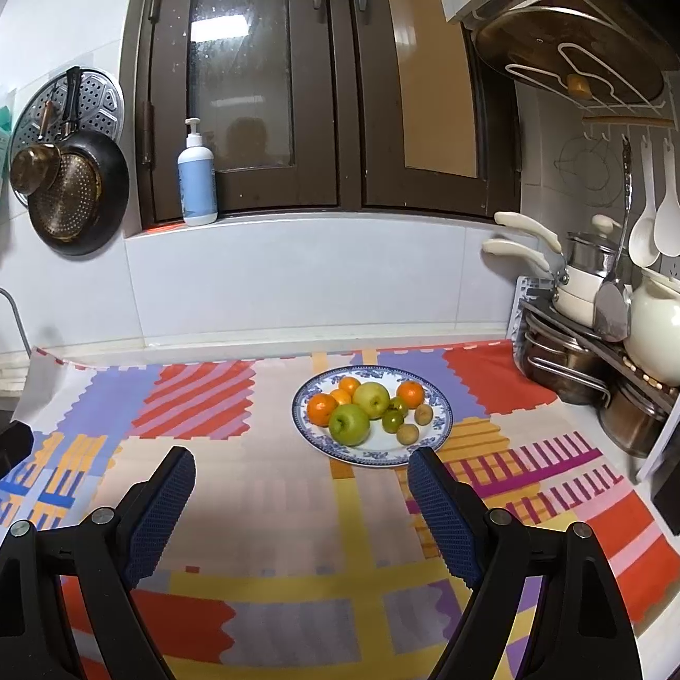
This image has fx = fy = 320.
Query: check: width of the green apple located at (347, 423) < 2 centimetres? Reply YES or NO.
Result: NO
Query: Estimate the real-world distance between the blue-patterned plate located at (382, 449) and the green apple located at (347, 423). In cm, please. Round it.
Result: 5
